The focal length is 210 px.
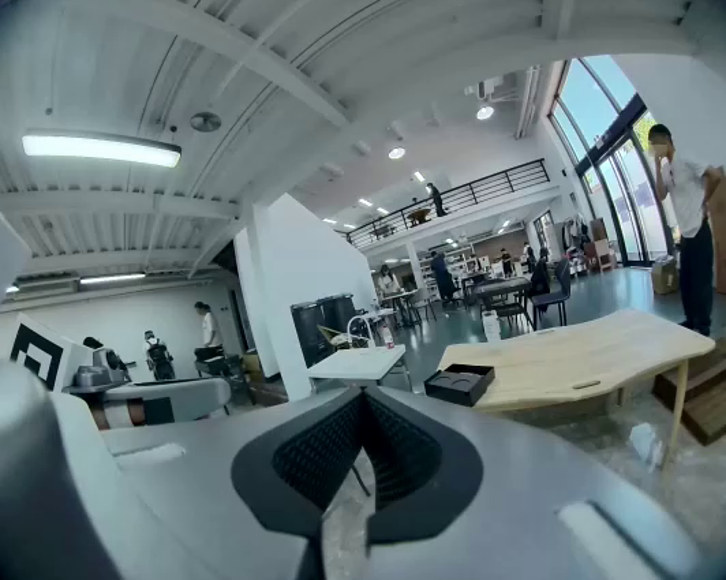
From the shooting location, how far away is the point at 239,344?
4783mm

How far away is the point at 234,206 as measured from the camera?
7.818 feet

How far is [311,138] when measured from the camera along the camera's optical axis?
163.1 centimetres

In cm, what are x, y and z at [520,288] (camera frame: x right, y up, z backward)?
(164.0, 1.1, -183.6)

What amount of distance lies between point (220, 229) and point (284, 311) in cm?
166.4

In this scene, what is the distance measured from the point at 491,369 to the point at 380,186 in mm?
7282

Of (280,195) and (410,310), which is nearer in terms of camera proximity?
(280,195)

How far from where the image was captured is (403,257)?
709.1 cm

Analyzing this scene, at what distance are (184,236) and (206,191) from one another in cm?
136.7

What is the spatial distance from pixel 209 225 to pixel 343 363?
292.7 cm

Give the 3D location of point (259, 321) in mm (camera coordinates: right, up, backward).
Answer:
(-1519, -464, -2866)

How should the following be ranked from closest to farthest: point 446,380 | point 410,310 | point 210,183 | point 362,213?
point 446,380 → point 210,183 → point 410,310 → point 362,213

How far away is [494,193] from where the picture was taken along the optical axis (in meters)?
5.292

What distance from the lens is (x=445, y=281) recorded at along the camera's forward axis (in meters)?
5.282

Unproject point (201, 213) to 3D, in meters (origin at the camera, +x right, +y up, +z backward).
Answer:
(-1.929, 0.902, -2.027)

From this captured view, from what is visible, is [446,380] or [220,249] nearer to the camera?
[446,380]

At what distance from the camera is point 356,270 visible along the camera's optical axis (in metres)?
5.218

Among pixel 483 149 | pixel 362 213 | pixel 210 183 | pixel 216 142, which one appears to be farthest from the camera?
pixel 362 213

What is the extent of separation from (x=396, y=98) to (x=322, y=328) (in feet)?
7.839

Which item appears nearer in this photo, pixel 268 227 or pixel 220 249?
pixel 268 227

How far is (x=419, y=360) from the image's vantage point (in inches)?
95.74

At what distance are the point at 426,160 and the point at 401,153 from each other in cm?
108.4

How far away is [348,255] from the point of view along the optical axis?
16.784ft
